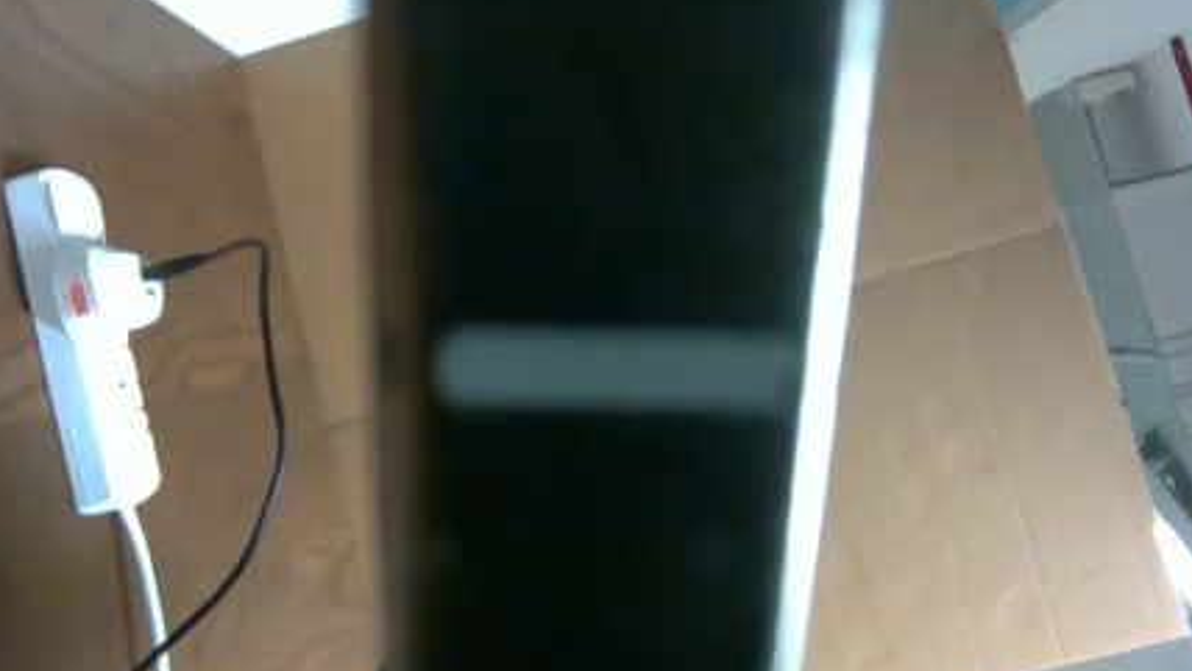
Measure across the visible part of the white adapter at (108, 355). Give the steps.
Actual size: about 20.4 cm
Opposite edges: (65, 171), (142, 499)
Size in pixels = sqrt((142 - 65)^2 + (499 - 171)^2) = 337 px
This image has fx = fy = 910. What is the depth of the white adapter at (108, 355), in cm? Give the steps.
Distance from the camera = focal length * actual size / size in pixels = 910 * 20.4 / 337 = 55.1 cm
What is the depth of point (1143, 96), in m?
2.75
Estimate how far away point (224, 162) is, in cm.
88.1
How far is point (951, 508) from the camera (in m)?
0.87
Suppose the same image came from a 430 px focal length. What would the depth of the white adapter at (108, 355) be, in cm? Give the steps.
Distance from the camera = focal length * actual size / size in pixels = 430 * 20.4 / 337 = 26.0 cm
